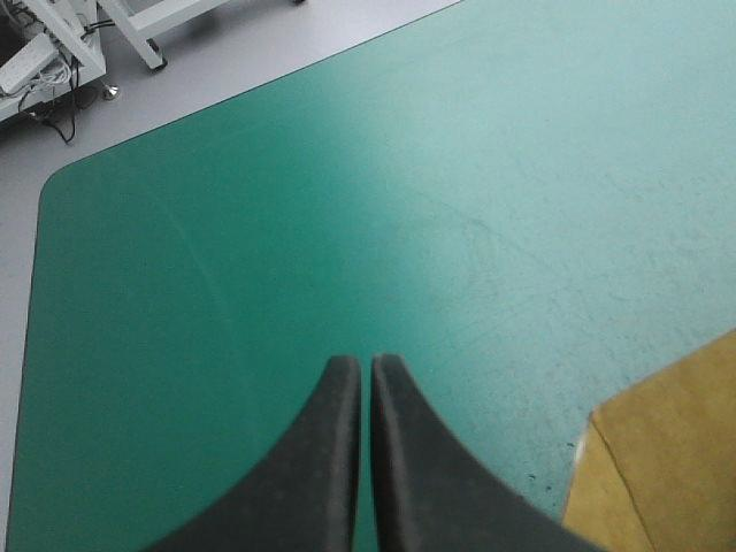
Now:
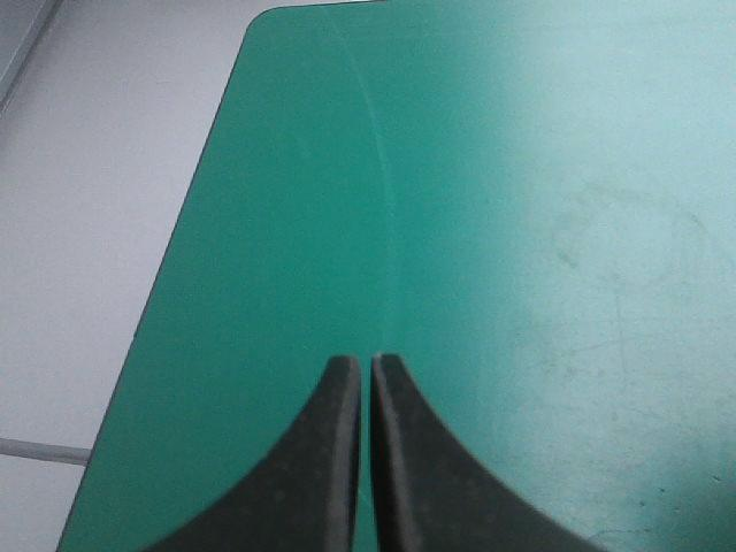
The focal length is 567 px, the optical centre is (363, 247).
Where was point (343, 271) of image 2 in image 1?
[198, 393]
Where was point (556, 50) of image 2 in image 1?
[323, 119]
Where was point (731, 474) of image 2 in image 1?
[584, 434]
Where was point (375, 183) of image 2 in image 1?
[204, 295]
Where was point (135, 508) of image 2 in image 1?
out of view
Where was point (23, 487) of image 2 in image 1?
out of view
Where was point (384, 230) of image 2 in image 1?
[225, 337]
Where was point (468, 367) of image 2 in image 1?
hidden
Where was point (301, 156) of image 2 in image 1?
[127, 297]
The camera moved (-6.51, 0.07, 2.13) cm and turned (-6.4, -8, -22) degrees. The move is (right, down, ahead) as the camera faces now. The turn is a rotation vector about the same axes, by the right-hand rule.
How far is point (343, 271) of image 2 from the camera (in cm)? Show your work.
In image 1: (198, 393)
Lens distortion: small
Corrected for the turn = (198, 393) rotated by (6.4, 8, 22) degrees = (253, 271)
Parallax in x = 253 − 343 = -90 px
Pixels from centre = 253 − 363 = -110 px
Depth = (focal length × move right − pixels from centre × move ahead) ÷ parallax = (567 × (-6.51) − (-110) × 2.13) ÷ (-90) = (-3691.17 − (-234.3)) ÷ (-90) = -3456.87 ÷ (-90) = 38.4 cm
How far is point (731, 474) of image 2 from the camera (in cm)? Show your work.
In image 1: (584, 434)
Lens distortion: small
Corrected for the turn = (584, 434) rotated by (6.4, 8, 22) degrees = (590, 460)
Parallax in x = 590 − 731 = -141 px
Pixels from centre = 590 − 363 = 227 px
Depth = (focal length × move right − pixels from centre × move ahead) ÷ parallax = (567 × (-6.51) − 227 × 2.13) ÷ (-141) = (-3691.17 − 483.51) ÷ (-141) = -4174.68 ÷ (-141) = 29.6 cm
